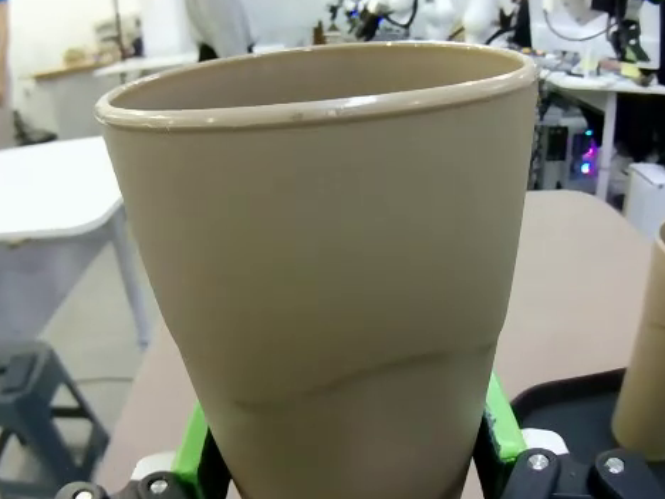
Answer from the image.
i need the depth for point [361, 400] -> 83 mm
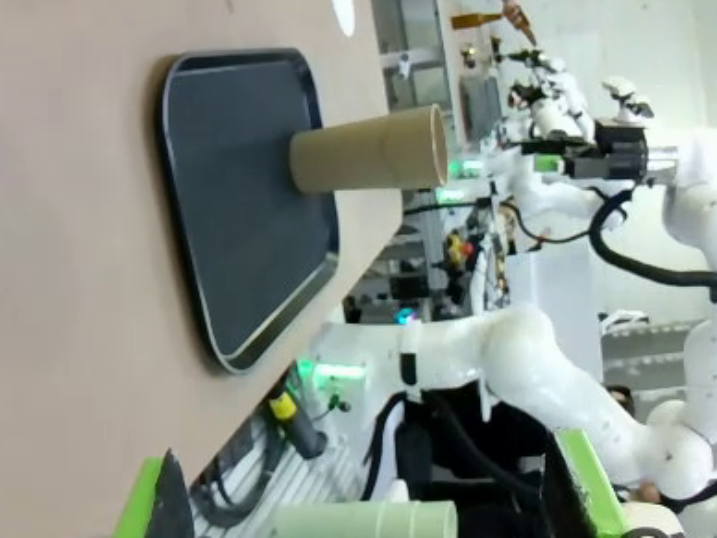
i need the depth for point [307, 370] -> 1066 mm
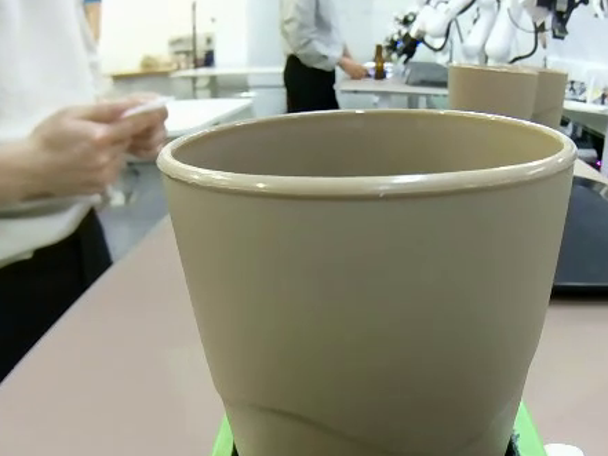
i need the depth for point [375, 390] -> 73 mm
